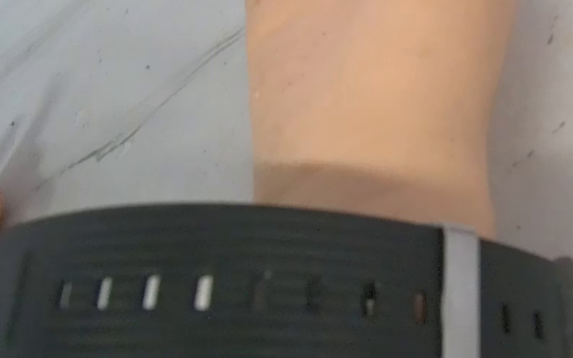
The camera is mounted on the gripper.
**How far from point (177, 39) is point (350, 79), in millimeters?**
182

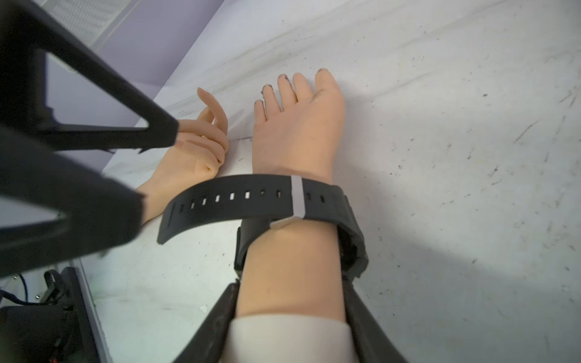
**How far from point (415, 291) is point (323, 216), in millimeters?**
92

